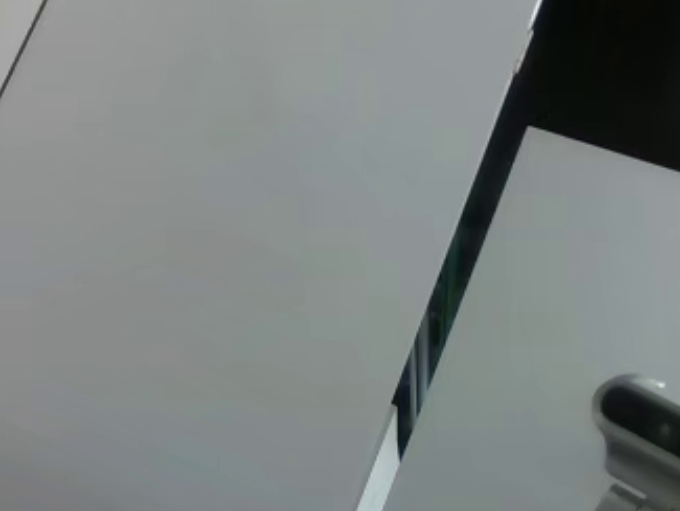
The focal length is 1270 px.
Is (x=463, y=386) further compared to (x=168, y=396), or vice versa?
(x=463, y=386)

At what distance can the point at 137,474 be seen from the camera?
100.5cm

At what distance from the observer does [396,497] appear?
1.555 metres

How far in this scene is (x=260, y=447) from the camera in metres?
1.013

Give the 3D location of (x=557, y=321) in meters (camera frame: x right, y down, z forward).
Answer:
(0.273, 0.083, 1.613)

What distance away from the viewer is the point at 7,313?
102.6cm

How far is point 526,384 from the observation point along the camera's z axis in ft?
5.218

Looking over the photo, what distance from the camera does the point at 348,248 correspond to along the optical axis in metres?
1.051

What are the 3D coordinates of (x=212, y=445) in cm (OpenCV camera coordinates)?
(-10.2, 15.2, 101.2)

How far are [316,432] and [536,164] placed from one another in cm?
75.9

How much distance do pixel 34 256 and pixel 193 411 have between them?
0.183 meters

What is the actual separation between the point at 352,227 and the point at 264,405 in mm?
164

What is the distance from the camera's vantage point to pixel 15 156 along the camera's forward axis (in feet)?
3.453

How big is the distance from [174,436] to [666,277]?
32.59 inches

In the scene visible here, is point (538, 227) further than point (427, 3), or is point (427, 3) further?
point (538, 227)

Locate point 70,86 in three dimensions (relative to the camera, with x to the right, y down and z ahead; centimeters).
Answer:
(-22.5, -14.1, 106.9)

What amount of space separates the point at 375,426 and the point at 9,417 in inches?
11.60

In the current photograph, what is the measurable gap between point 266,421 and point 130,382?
0.115m

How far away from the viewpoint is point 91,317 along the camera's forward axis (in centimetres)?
103.0

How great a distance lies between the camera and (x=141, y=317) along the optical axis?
103.2 centimetres

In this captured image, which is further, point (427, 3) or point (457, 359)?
point (457, 359)
